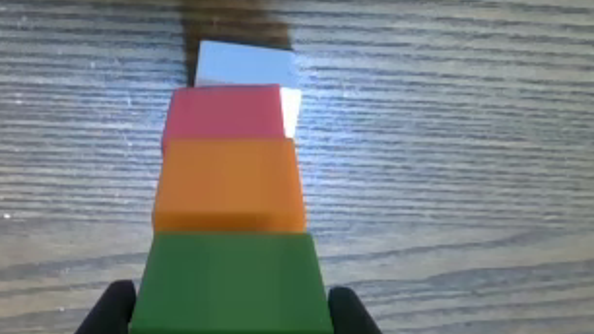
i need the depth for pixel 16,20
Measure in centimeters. The camera is 16.2 centimeters from pixel 16,20.
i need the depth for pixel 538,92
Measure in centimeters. The camera is 18.8 centimeters from pixel 538,92.
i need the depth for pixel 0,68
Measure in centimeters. The camera is 16.8 centimeters from pixel 0,68.
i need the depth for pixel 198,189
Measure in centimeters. The camera is 11.0 centimeters from pixel 198,189.
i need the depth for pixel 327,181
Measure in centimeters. The camera is 19.7 centimeters from pixel 327,181.
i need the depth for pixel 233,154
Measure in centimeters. The camera is 11.9 centimeters from pixel 233,154.
